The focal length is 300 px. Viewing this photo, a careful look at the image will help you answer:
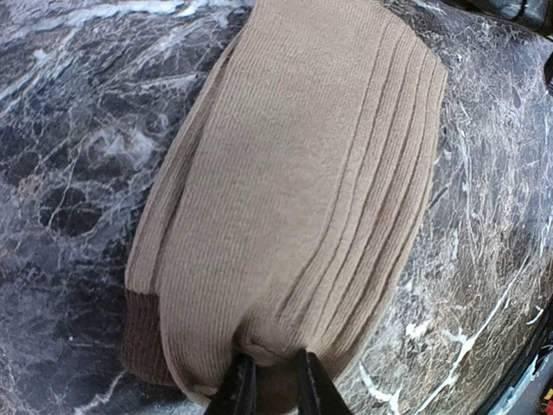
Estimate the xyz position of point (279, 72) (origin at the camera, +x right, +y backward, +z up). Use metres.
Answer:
(0.003, -0.087, 0.043)

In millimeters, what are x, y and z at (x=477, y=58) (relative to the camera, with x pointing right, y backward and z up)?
(125, -132, 90)

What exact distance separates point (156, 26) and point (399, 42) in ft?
0.302

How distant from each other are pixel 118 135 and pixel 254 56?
0.157 feet

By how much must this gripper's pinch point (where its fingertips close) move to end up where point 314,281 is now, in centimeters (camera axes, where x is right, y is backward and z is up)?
(1.2, -0.2, 2.8)

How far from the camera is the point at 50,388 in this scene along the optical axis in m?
0.073

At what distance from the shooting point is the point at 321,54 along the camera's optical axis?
3.52 inches

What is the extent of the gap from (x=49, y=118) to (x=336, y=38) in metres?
0.097

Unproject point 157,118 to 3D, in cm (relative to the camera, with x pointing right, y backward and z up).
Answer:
(-3.3, -8.1, 2.7)

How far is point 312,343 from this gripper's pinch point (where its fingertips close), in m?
0.014

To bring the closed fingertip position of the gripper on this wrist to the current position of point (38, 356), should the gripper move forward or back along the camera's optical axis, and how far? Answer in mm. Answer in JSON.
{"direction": "back", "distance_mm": 19}

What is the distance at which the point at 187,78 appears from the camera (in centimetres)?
8.2

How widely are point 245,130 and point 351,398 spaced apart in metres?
0.128

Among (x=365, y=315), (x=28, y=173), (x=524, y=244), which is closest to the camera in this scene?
(x=28, y=173)

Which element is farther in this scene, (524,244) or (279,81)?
(524,244)

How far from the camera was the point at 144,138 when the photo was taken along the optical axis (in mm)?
80

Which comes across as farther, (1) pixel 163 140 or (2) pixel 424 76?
(2) pixel 424 76

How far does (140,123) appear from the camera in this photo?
7.9 centimetres

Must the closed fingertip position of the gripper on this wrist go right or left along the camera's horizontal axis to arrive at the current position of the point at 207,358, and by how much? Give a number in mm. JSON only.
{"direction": "left", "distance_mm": 21}

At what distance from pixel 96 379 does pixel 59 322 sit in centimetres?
2.5

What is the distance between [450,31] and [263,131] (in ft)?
0.427

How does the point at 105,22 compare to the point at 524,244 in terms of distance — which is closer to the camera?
the point at 105,22

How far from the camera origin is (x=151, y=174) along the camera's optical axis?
8.2 centimetres

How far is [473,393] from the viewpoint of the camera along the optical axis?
17.5cm

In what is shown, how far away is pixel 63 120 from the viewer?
0.231 ft

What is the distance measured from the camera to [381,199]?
0.101 m

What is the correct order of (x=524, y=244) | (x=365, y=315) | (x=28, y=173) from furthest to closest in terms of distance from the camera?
(x=524, y=244)
(x=365, y=315)
(x=28, y=173)
